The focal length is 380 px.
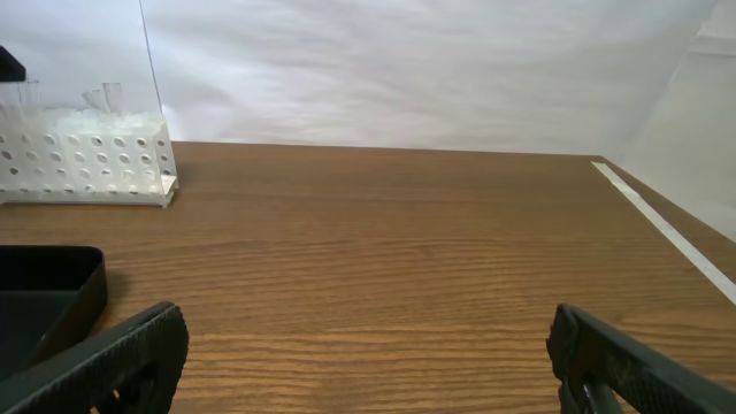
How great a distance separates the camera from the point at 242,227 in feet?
1.369

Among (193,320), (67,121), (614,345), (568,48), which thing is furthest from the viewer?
(568,48)

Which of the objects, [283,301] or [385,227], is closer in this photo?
[283,301]

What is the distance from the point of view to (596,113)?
2.148ft

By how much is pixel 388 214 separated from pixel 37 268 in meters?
0.339

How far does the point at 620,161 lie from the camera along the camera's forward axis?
2.341 ft

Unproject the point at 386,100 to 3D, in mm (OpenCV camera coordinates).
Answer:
(33, -175, 600)

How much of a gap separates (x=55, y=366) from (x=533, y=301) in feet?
1.203

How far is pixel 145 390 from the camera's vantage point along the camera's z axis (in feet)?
0.284

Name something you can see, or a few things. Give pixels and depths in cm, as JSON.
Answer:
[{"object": "rack", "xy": [86, 162], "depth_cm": 40.1}]

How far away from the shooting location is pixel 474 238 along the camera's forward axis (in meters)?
0.439

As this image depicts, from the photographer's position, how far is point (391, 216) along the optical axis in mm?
463

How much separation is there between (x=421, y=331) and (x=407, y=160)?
13.62 inches

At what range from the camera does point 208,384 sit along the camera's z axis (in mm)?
259

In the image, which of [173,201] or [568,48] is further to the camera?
[568,48]

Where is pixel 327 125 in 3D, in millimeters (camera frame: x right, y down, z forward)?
(-63, -138, 612)

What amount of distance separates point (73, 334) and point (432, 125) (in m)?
0.541

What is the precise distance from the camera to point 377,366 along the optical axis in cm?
28.4
